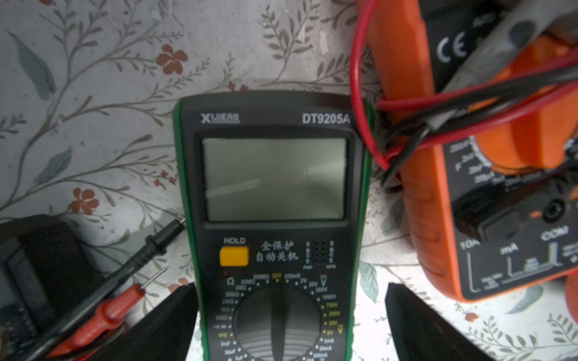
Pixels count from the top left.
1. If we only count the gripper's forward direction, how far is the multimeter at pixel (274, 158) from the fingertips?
Around 1.5 centimeters
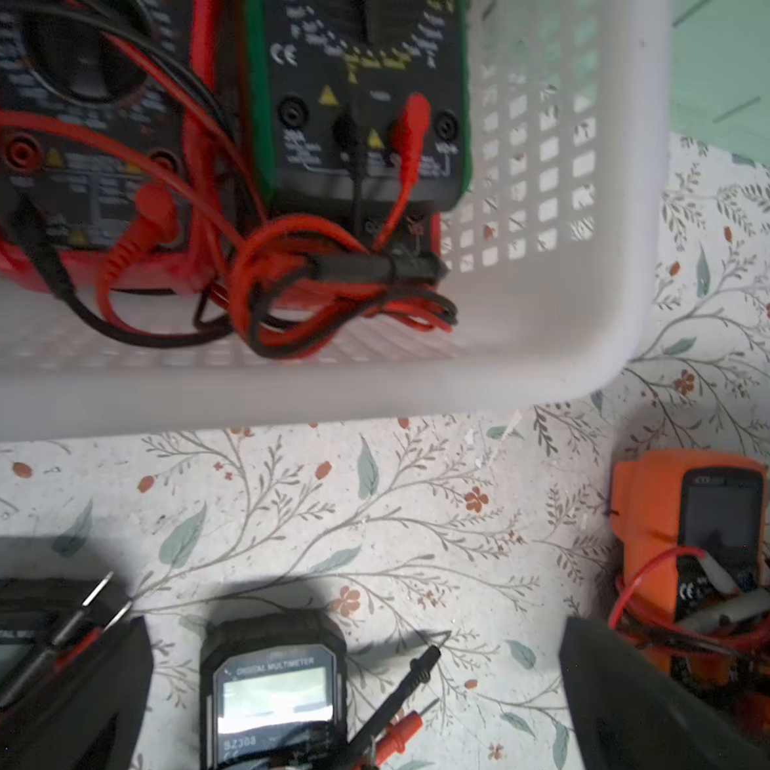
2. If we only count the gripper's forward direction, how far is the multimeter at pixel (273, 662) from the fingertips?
Around 5.9 centimeters
